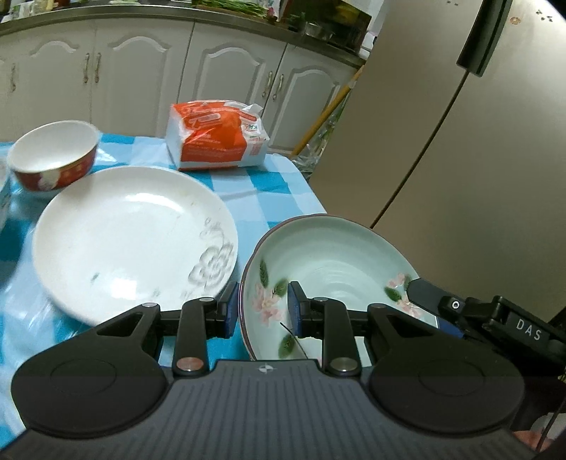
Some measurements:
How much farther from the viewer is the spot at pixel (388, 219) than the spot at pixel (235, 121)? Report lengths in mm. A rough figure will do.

Approximately 346mm.

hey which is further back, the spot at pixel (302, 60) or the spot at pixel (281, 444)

It's the spot at pixel (302, 60).

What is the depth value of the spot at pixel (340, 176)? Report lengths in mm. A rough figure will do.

Somewhere near 823mm.

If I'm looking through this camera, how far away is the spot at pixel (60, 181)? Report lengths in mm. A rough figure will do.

Roughly 174mm from the viewpoint.

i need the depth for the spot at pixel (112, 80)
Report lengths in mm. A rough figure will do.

Close to 745mm.

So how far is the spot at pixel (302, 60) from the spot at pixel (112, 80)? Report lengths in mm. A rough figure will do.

About 761mm apart.

